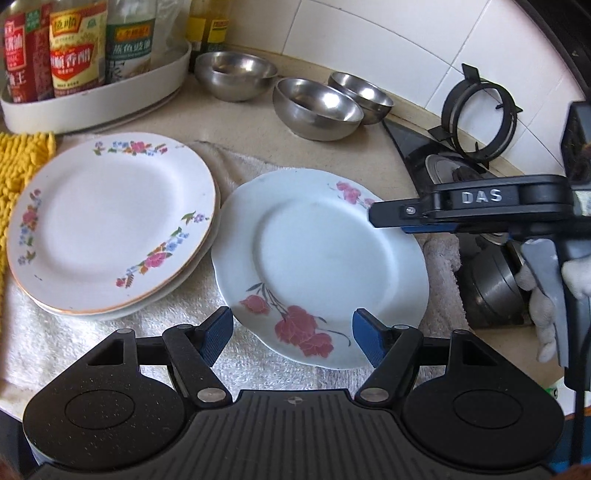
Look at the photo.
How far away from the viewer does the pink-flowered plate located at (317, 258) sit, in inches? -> 8.3
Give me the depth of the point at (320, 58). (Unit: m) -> 0.429
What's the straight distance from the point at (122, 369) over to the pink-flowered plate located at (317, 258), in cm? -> 16.4
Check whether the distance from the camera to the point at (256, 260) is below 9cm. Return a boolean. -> false
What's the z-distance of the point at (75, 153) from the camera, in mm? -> 178
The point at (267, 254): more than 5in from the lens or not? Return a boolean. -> true
